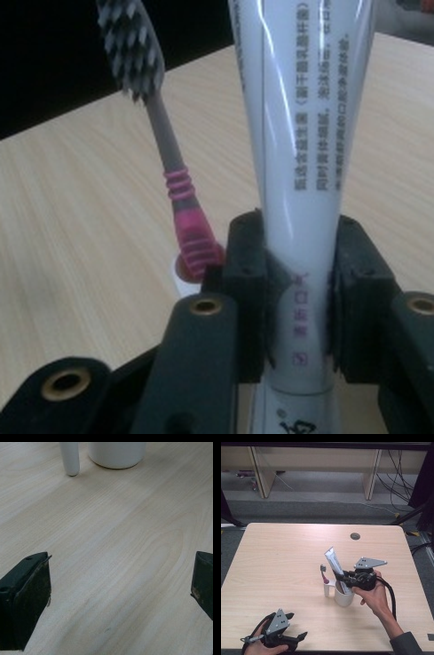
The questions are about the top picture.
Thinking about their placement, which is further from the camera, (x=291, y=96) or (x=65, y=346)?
(x=65, y=346)

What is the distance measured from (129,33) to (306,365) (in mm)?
92

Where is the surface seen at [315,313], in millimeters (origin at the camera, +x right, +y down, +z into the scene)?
(21, 20, 81)

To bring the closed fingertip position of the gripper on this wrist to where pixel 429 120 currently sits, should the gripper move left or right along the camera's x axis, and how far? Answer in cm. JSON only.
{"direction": "right", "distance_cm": 17.0}

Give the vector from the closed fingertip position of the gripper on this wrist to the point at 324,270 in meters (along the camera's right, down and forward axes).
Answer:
(0.003, 0.005, -0.030)

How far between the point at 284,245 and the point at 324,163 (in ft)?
0.060

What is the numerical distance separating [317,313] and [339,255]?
0.013 metres

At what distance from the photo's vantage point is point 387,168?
298mm

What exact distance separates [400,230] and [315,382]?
0.199 meters

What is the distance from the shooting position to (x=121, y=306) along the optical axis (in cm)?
26.0

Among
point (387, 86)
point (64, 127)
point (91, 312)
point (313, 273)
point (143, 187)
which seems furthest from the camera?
point (64, 127)

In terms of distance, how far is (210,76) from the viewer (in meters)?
0.483

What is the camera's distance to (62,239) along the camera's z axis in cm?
32.1

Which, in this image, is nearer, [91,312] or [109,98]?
[91,312]

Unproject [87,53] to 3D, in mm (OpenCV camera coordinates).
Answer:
(-162, -206, 511)

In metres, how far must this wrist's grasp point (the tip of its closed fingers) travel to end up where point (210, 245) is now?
0.025

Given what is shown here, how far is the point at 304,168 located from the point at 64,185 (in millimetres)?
338

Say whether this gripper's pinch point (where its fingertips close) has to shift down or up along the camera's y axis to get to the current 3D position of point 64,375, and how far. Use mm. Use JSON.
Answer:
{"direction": "down", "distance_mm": 17}

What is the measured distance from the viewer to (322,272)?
3.16 inches

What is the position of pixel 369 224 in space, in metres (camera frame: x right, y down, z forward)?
(0.105, 0.006, 0.261)

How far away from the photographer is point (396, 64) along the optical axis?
1.371 ft

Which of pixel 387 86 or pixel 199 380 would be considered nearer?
pixel 199 380

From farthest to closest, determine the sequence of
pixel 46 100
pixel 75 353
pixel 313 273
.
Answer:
pixel 46 100 > pixel 75 353 > pixel 313 273

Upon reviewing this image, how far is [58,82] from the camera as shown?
1.675 ft

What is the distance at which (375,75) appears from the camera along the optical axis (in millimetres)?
410

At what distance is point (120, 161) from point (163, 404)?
0.353 meters

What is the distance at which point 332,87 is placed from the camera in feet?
0.235
